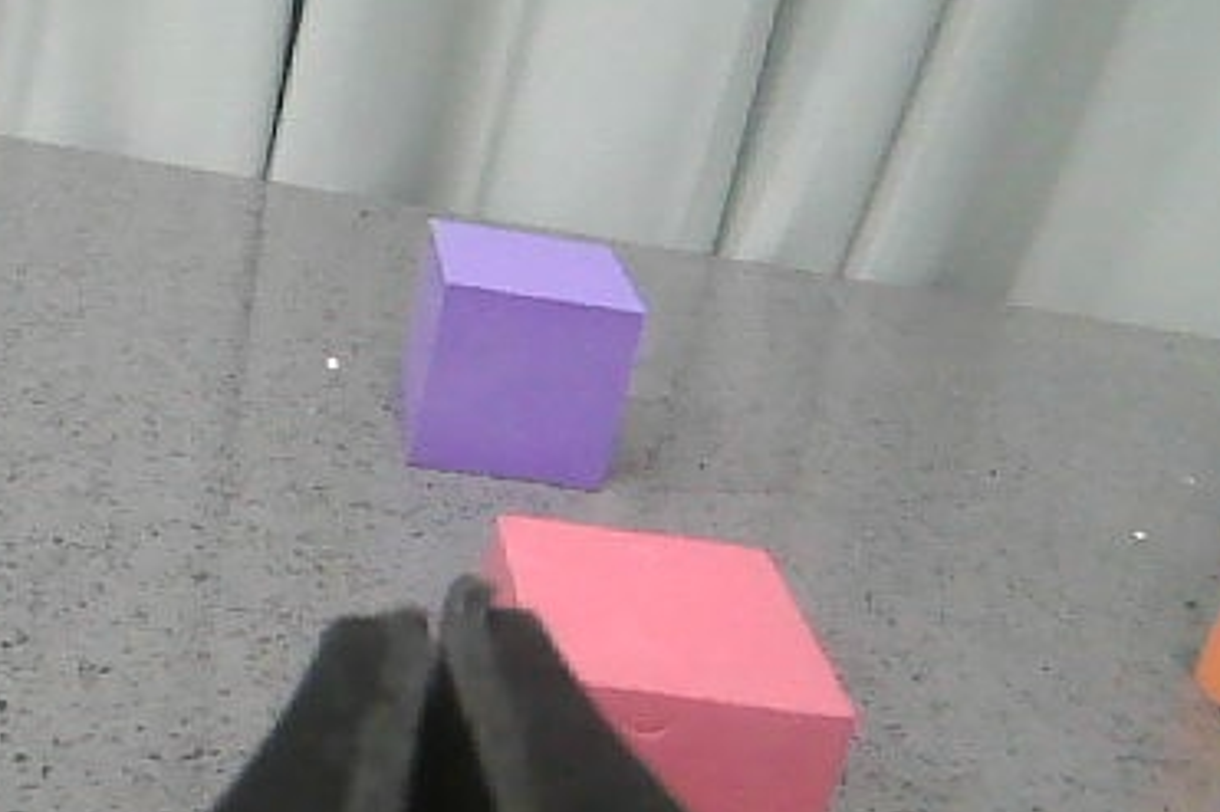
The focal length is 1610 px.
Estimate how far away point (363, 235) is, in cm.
68.2
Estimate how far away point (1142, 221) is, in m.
0.775
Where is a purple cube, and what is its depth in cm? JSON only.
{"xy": [527, 320], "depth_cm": 46.8}
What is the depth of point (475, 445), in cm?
48.3
